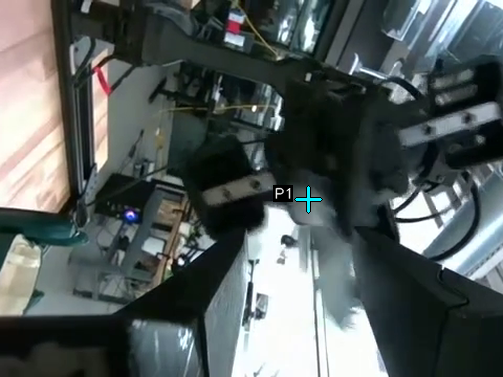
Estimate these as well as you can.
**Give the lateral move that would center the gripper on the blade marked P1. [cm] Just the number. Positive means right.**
0.9

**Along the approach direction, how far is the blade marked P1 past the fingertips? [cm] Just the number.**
9.3

